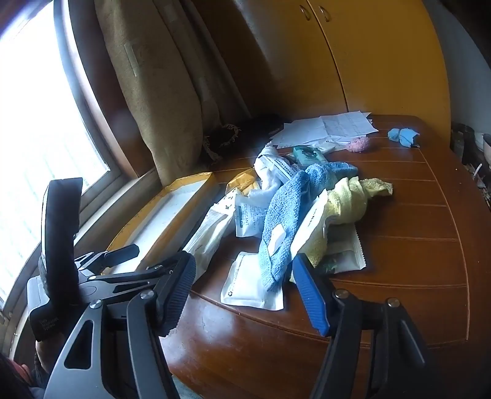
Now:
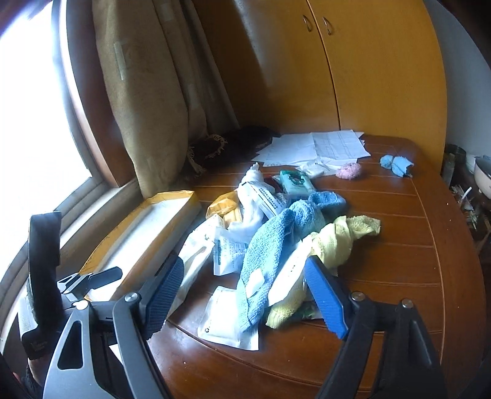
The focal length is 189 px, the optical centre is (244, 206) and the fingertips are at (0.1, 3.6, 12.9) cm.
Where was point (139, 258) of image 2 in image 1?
[162, 232]
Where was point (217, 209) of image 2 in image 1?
[235, 184]
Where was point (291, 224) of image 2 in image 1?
[307, 184]
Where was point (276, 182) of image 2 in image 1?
[290, 159]
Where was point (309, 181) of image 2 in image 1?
[322, 155]
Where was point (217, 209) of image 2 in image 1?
[236, 184]
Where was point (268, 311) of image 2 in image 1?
[291, 266]
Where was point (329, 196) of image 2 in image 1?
[341, 165]
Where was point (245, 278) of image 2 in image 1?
[267, 238]
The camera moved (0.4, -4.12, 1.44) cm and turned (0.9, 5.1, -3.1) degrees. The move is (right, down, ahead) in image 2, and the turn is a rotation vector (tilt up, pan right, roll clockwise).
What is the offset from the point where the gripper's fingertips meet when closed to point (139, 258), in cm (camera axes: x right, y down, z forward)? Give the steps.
Match in image 1: (162, 232)
Lens distortion: too large to triangulate
Depth: about 24.6 cm
Right of the camera: about -15.9 cm
Down from the camera: about 7.9 cm
Offset = (right, down, depth) - fingertips = (-15.9, 7.9, 24.6) - (0.1, 3.6, 12.9) = (-16.0, 4.3, 11.7) cm
Would closing now pinch that exact spot? no
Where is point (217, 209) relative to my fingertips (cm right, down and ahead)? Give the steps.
Match in image 1: (235, 184)
Lens distortion: small
Corrected for the turn = (235, 184) rotated by (-0.9, -5.1, 3.1) degrees = (219, 186)
Disparity in y = 186 - 209 = -23 px
Pixels from centre = 186 - 206 = -20 px
Depth = (focal length * move down - pixels from centre * move ahead) / disparity = (189 * (-4.12) - (-20) * 1.44) / (-23) = (-778.68 - (-28.8)) / (-23) = -749.88 / (-23) = 32.6 cm
Right of the camera = (x - centre x) * depth / focal length = (217 - 244) * 32.6 / 189 = -4.7 cm
Down from the camera = (y - centre y) * depth / focal length = (209 - 206) * 32.6 / 189 = 0.5 cm
Offset = (right, down, depth) - fingertips = (-4.7, 0.5, 32.6) - (0.1, 3.6, 12.9) = (-4.8, -3.1, 19.7) cm
Would closing now pinch that exact spot? no
